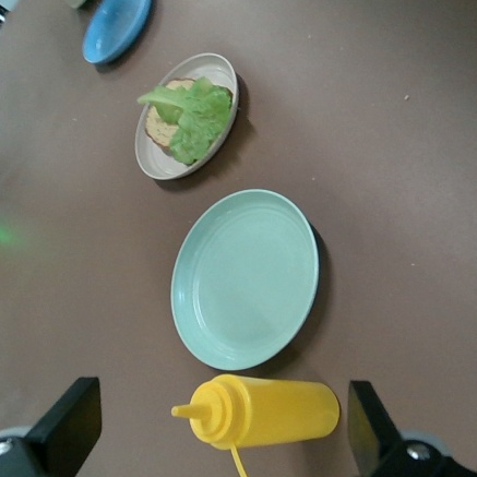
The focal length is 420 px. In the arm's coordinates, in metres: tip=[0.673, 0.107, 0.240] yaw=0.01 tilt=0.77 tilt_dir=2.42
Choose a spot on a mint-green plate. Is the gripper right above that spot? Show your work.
Mint-green plate: at (245, 282)
Where the gripper would land: (410, 390)
Gap right in the image ≈ -0.165 m
Gap up in the image ≈ 0.118 m
Image right, in the arm's axes = (cos(yaw), sin(yaw)) = (cos(0.01), sin(0.01)) = (1.000, 0.010)
Image up, in the arm's axes = (-sin(yaw), cos(yaw)) = (-0.010, 1.000)
Move = gap right × image right + gap up × image up = -0.165 × (1.000, 0.010) + 0.118 × (-0.010, 1.000) = (-0.166, 0.116) m
Target = tip + move = (0.673, 0.107) + (-0.166, 0.116) = (0.507, 0.223) m
Distance to move = √((-0.166)² + 0.116²) = 0.203 m
Lined up (within 0.02 m)? 0.203 ≥ 0.02, so no
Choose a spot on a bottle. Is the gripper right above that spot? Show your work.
Bottle: at (235, 413)
Where the gripper would land: (410, 390)
Gap right in the image ≈ -0.070 m
Gap up in the image ≈ -0.012 m
Image right, in the arm's axes = (cos(yaw), sin(yaw)) = (cos(0.01), sin(0.01)) = (1.000, 0.010)
Image up, in the arm's axes = (-sin(yaw), cos(yaw)) = (-0.010, 1.000)
Move = gap right × image right + gap up × image up = -0.070 × (1.000, 0.010) + (-0.012) × (-0.010, 1.000) = (-0.070, -0.013) m
Target = tip + move = (0.673, 0.107) + (-0.070, -0.013) = (0.603, 0.094) m
Distance to move = √((-0.070)² + (-0.013)²) = 0.071 m
Lined up (within 0.02 m)? 0.071 ≥ 0.02, so no
